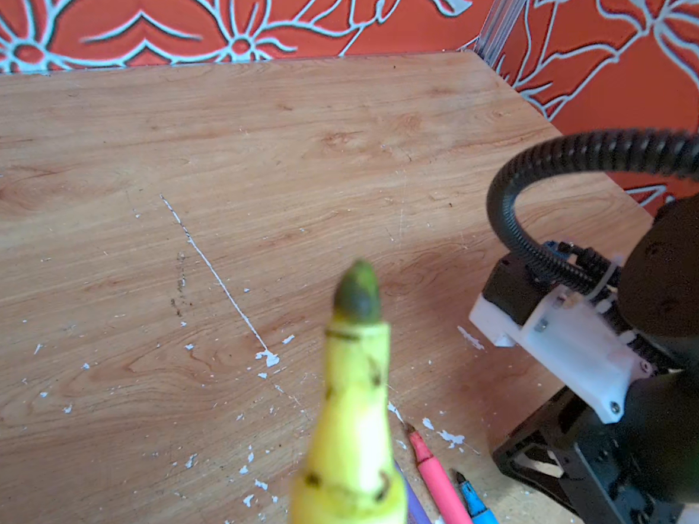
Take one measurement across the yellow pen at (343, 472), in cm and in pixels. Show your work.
Physical size ≈ 1.2 cm
Opposite edges: (298, 472), (399, 474)
Size in pixels = √((399 - 298)² + (474 - 472)²) = 101 px
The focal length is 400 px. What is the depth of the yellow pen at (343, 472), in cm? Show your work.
Depth = focal length × physical size / size in pixels = 400 × 1.2 / 101 = 4.8 cm
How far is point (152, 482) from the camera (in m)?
0.23
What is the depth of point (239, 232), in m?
0.35
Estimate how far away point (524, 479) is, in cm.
27.2
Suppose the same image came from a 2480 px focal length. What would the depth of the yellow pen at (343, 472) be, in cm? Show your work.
Depth = focal length × physical size / size in pixels = 2480 × 1.2 / 101 = 29.5 cm
